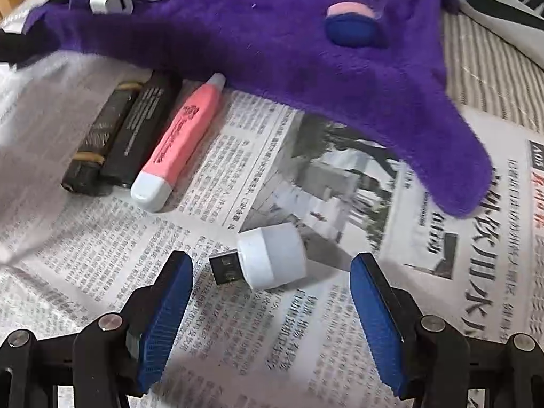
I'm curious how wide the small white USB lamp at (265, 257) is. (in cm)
2.2 cm.
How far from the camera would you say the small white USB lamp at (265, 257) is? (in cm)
11.1 cm.
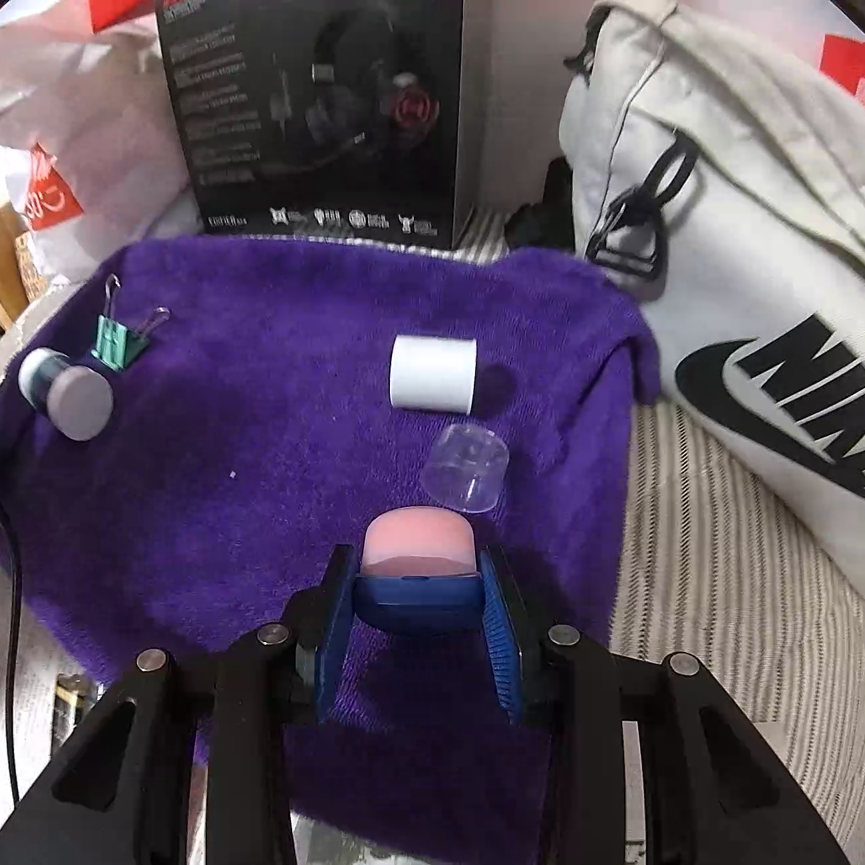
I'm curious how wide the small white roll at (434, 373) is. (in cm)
3.2 cm.
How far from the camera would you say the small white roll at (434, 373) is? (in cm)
14.8 cm.
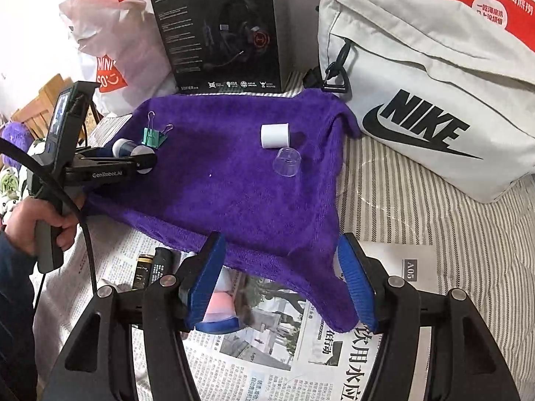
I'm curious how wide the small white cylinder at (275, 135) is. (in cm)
3.3 cm.
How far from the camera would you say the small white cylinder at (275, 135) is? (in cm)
25.5 cm.
